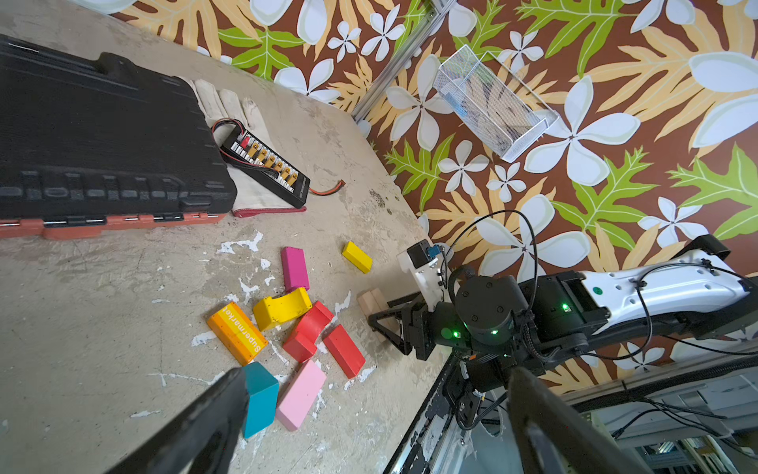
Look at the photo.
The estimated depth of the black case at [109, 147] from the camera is 23.5 centimetres.
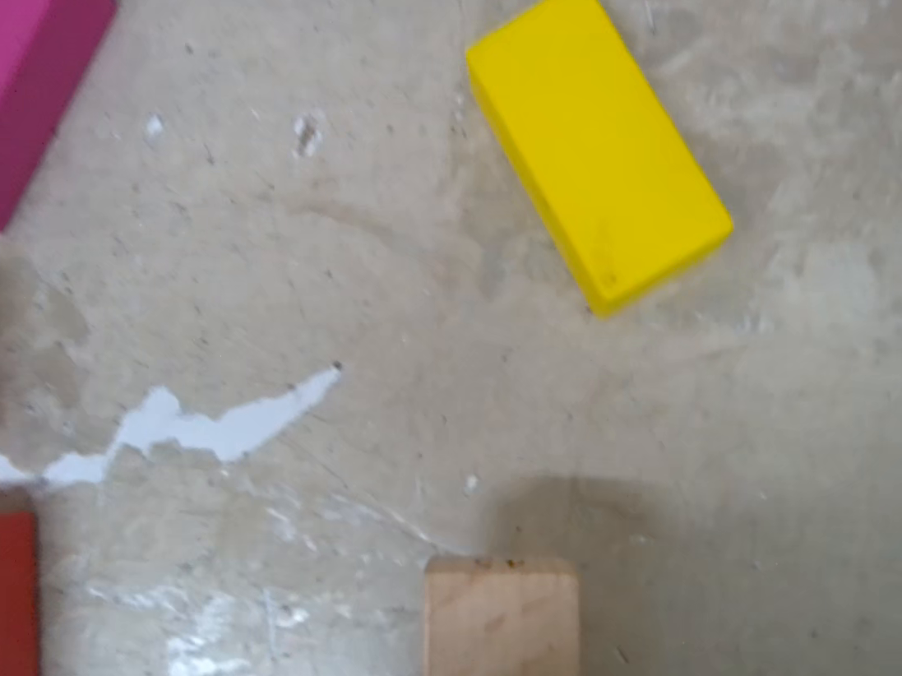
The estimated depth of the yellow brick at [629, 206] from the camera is 10.7 centimetres.
